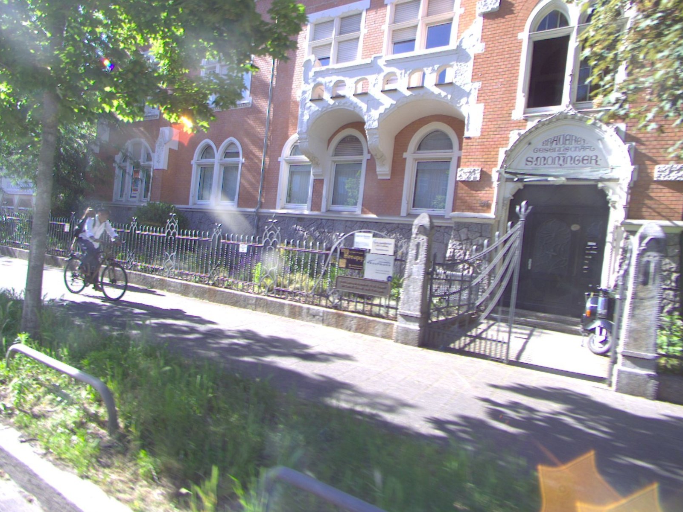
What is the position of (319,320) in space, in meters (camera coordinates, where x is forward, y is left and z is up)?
(7.26, 0.39, -1.07)

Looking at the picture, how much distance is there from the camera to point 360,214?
1378 cm

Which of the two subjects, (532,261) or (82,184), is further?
(82,184)

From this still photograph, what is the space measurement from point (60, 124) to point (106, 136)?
63.2 feet

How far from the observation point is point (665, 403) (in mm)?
4806

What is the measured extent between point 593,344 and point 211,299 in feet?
23.4

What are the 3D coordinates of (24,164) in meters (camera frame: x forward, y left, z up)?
(18.26, 14.13, 3.94)

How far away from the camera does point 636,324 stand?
199 inches

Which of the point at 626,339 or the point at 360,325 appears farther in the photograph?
the point at 360,325

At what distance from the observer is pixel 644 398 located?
4.92 meters

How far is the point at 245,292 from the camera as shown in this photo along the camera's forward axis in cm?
858

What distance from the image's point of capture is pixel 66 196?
19.3m

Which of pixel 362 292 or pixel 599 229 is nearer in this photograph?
pixel 362 292

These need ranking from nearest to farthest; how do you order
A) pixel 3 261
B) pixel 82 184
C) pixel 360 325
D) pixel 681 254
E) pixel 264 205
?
pixel 360 325 < pixel 681 254 < pixel 3 261 < pixel 264 205 < pixel 82 184

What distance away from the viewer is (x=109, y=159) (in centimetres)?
1832

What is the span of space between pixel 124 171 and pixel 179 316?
1440cm

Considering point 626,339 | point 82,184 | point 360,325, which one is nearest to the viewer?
point 626,339

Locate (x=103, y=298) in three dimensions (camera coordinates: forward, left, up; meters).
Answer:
(7.68, 4.47, -0.76)

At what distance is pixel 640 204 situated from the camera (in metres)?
9.09

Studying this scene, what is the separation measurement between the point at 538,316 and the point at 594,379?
453 centimetres

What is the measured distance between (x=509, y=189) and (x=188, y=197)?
1309 cm

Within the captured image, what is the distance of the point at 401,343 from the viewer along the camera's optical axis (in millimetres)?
6405

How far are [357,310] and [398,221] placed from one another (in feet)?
20.3
